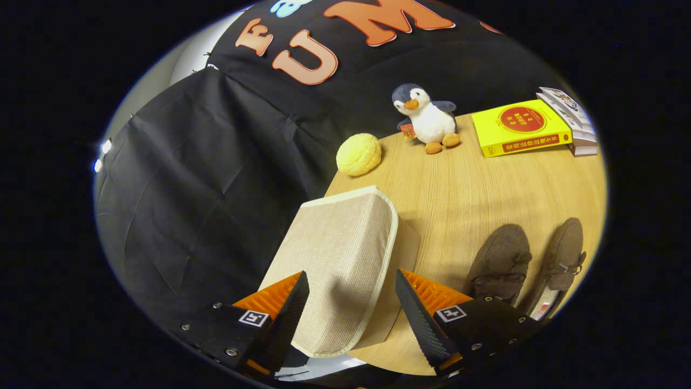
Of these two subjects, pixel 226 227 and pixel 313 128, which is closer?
pixel 226 227

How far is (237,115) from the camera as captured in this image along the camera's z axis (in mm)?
793

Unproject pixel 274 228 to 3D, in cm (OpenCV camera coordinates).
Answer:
(-41.6, 16.5, 89.1)

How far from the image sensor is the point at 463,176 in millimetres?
262

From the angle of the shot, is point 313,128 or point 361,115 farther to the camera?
point 313,128

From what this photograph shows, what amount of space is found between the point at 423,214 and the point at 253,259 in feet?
2.803

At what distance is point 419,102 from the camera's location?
348 millimetres

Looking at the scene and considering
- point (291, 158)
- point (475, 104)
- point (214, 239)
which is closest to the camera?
point (475, 104)

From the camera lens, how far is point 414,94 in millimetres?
340

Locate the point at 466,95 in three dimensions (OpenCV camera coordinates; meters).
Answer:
(0.431, -0.454, 0.437)

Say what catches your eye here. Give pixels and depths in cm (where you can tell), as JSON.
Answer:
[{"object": "wooden table", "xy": [463, 183], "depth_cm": 25.4}, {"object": "beige woven storage box", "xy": [346, 243]}, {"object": "yellow book", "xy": [518, 128]}, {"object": "penguin plush", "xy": [429, 119], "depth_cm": 36.0}, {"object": "yellow round plush bun", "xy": [358, 155], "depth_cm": 53.1}]

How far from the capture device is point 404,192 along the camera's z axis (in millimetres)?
340

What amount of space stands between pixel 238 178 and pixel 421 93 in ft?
2.957

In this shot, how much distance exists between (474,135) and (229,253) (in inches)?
41.57

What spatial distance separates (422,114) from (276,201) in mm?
855

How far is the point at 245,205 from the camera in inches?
31.51

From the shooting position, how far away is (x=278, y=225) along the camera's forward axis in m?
0.911

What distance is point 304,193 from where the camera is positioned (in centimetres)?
106.4
